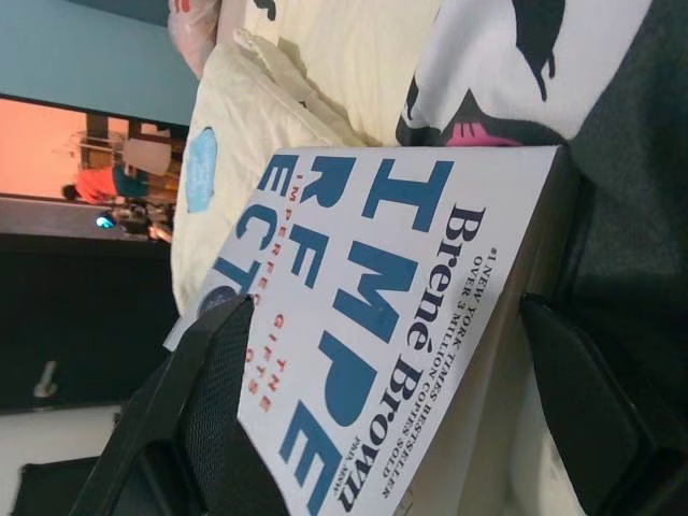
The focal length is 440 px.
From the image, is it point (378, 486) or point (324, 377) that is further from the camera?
point (324, 377)

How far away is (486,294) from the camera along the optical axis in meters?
0.109

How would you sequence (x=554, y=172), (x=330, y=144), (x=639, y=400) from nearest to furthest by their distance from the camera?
(x=639, y=400)
(x=554, y=172)
(x=330, y=144)

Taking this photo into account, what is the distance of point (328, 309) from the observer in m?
0.166

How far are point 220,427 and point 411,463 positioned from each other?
54mm

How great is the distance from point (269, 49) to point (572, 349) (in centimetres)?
40.2

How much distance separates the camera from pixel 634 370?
0.073 meters

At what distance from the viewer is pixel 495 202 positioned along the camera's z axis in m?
0.114

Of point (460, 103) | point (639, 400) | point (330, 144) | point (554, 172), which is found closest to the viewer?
point (639, 400)

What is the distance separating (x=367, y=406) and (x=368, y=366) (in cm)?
1.2

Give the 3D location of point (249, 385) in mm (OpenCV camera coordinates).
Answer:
(-43, 59, 197)

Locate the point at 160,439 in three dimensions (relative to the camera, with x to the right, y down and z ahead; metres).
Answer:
(-0.027, 0.028, 0.065)

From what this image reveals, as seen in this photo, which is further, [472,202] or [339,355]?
[339,355]

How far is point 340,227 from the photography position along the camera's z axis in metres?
0.178

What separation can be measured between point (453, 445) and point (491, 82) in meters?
0.104

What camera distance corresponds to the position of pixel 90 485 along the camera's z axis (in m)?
0.063

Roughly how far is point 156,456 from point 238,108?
369 millimetres

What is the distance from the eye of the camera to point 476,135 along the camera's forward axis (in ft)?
0.453

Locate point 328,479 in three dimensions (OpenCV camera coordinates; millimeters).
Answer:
(-5, 70, 136)

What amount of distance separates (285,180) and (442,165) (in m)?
0.125

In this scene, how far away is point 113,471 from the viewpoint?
6.2cm

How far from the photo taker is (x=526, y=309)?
4.09 inches

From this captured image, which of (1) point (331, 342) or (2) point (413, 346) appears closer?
(2) point (413, 346)
